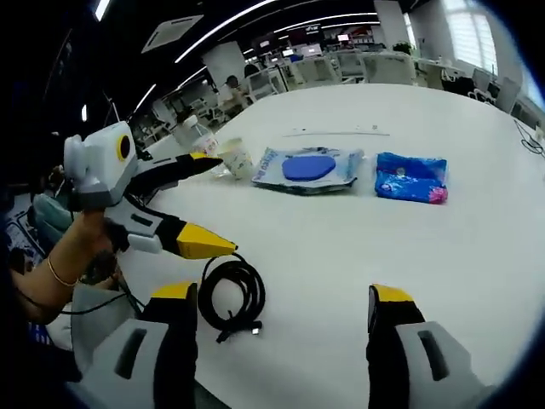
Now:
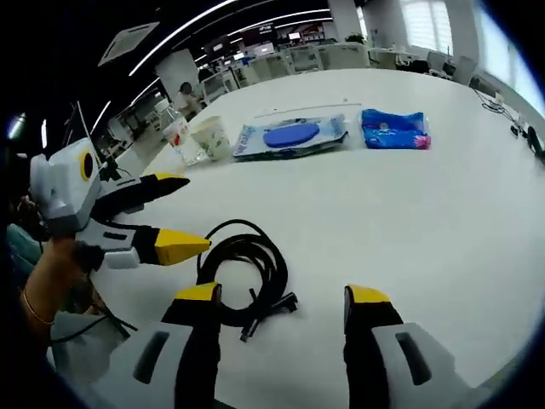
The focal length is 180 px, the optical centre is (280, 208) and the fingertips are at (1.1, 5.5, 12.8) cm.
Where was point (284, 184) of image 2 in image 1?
[287, 222]
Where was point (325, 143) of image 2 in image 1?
[334, 186]
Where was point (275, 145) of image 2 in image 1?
[290, 177]
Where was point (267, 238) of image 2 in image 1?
[252, 271]
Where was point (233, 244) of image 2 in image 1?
[230, 268]
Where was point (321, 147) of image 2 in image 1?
[330, 189]
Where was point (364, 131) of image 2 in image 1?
[377, 176]
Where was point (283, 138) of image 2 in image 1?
[299, 171]
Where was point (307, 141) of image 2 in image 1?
[320, 178]
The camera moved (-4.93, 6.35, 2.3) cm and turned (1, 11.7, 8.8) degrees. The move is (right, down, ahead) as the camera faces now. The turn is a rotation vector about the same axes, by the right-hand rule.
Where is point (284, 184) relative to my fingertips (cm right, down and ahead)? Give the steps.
Match in image 1: (287, 222)
Lens distortion: small
With the camera's turn undone = (287, 222) rotated by (-1, -11.7, -8.8) degrees = (252, 227)
Disparity in y = 227 - 184 = 43 px
Pixels from centre = 227 - 208 = 19 px
Depth = (focal length * move down - pixels from centre * move ahead) / disparity = (180 * 6.35 - 19 * 2.3) / 43 = (1143 - 43.7) / 43 = 1099.3 / 43 = 25.6 cm
Right of the camera = (x - centre x) * depth / focal length = (284 - 280) * 25.6 / 180 = 0.6 cm
Down from the camera = (y - centre y) * depth / focal length = (184 - 208) * 25.6 / 180 = -3.4 cm
From the fingertips = (right, down, depth) - fingertips = (0.6, -3.4, 25.6) - (1.1, 5.5, 12.8) = (-0.5, -8.9, 12.8) cm
Would closing now pinch that exact spot? no
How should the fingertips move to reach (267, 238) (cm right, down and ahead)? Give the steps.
Match in image 1: (252, 271)
Lens distortion: too large to triangulate
Estimated depth ~ 17.8 cm
Right of the camera = (x - centre x) * depth / focal length = (267 - 280) * 17.8 / 180 = -1.3 cm
Down from the camera = (y - centre y) * depth / focal length = (238 - 208) * 17.8 / 180 = 3.0 cm
From the fingertips = (right, down, depth) - fingertips = (-1.3, 3.0, 17.8) - (1.1, 5.5, 12.8) = (-2.4, -2.5, 5.0) cm
Would closing now pinch that exact spot? no
